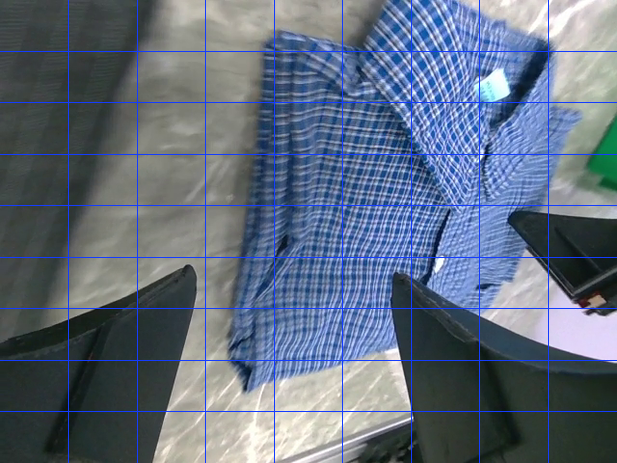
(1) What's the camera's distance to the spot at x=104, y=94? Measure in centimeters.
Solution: 14.6
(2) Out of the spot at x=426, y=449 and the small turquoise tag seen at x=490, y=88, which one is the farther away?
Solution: small turquoise tag seen at x=490, y=88
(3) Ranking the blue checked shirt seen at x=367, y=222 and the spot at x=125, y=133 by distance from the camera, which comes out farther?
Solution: blue checked shirt seen at x=367, y=222
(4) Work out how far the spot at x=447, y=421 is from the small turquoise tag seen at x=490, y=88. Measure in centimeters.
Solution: 18.6
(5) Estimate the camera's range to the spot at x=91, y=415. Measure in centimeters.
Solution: 7.9
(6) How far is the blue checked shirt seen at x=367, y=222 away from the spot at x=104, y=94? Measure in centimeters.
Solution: 14.6
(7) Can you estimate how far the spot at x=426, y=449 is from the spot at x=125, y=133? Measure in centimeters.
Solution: 15.8
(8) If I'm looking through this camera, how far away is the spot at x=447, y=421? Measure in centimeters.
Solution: 8.8
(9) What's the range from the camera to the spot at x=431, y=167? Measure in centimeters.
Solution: 19.5
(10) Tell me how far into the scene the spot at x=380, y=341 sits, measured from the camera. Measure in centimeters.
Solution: 28.0
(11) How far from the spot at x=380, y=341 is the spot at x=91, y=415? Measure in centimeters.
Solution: 22.8
